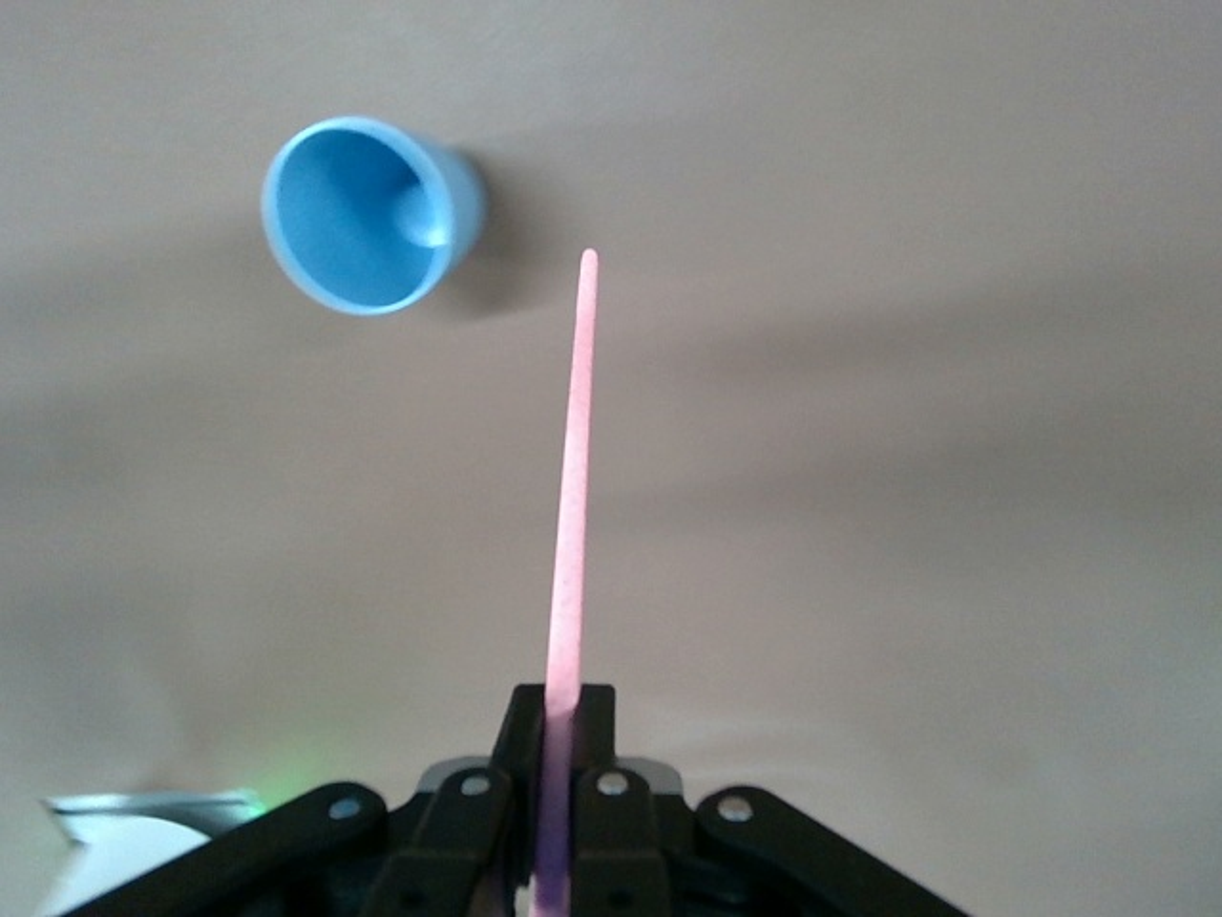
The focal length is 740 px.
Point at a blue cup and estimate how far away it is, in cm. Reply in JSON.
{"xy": [371, 209], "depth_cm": 38.8}
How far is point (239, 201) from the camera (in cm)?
41.5
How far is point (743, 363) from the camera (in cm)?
42.7
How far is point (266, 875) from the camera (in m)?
0.10
